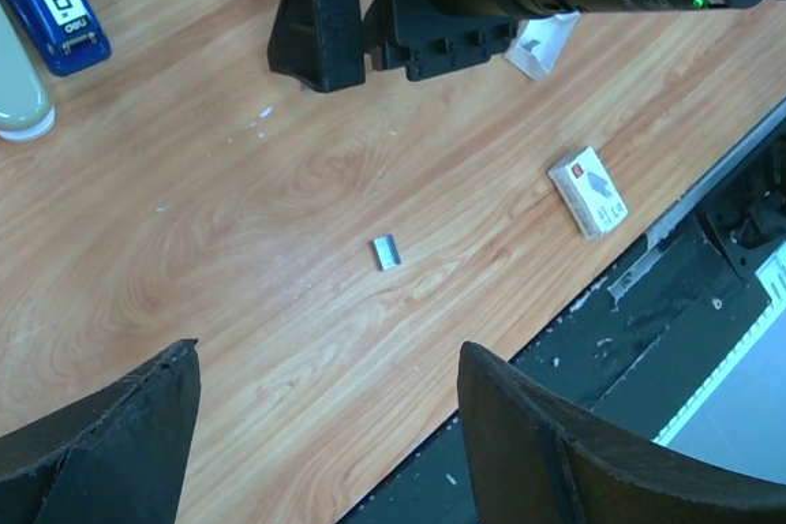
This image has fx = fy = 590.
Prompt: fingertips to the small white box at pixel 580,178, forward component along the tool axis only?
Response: 8.4 in

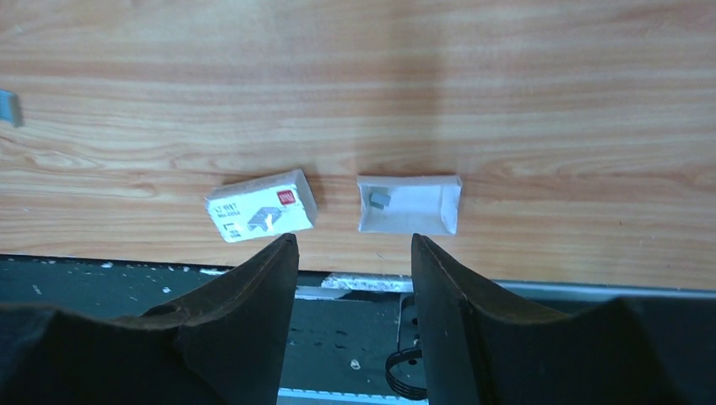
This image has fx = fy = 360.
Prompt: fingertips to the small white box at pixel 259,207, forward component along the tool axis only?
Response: 1.6 in

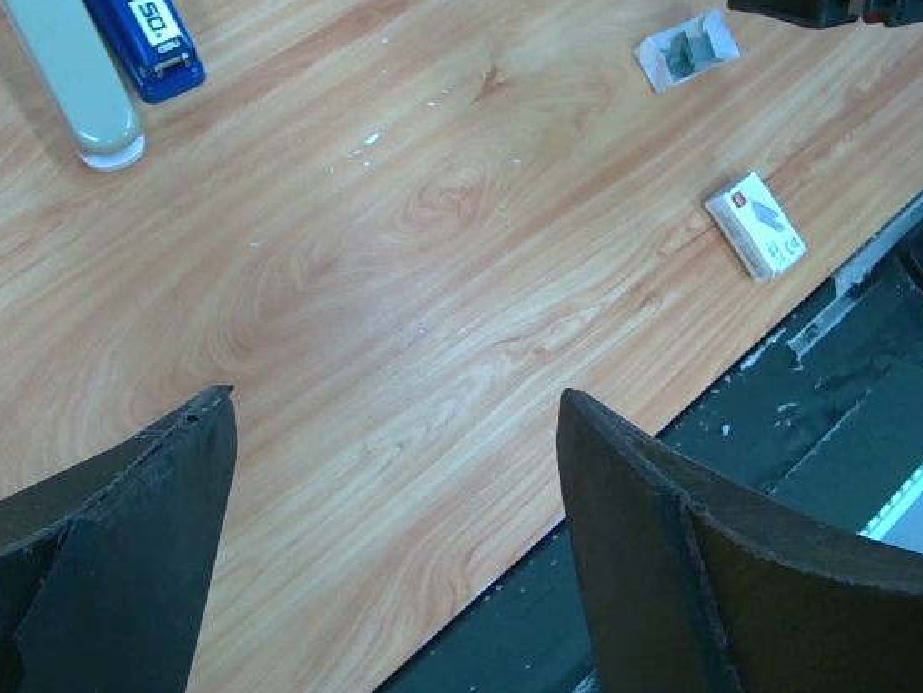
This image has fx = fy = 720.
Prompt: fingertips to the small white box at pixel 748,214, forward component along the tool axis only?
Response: 8.3 in

